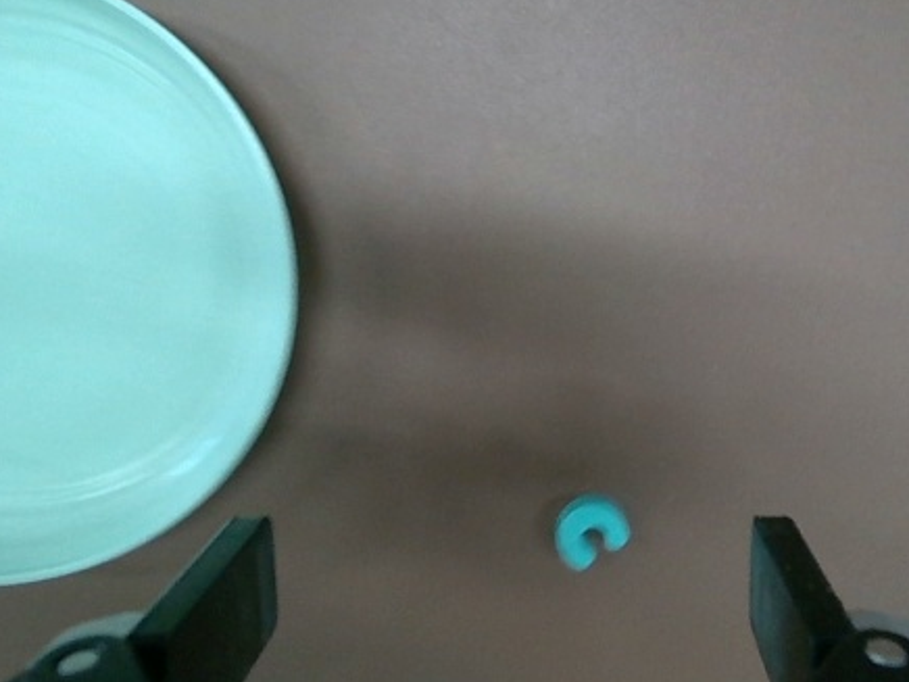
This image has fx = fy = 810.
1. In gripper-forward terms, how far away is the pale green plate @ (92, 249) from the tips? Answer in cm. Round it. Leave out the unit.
11
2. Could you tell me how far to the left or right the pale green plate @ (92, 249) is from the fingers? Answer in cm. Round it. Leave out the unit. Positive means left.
+15
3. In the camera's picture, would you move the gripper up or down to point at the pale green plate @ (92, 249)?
up
